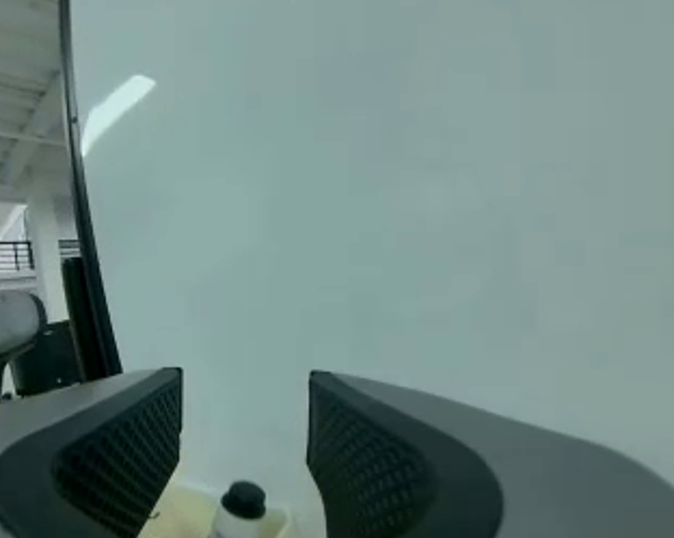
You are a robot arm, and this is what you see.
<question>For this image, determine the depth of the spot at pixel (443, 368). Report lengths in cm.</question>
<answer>12.4</answer>
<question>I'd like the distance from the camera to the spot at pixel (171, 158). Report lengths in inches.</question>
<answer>6.1</answer>
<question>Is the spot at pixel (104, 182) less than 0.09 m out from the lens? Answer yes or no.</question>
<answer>no</answer>
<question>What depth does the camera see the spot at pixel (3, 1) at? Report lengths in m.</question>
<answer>0.700</answer>
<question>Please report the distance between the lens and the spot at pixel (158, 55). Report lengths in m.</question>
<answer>0.149</answer>
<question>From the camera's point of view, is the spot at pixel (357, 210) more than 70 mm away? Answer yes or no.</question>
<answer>yes</answer>
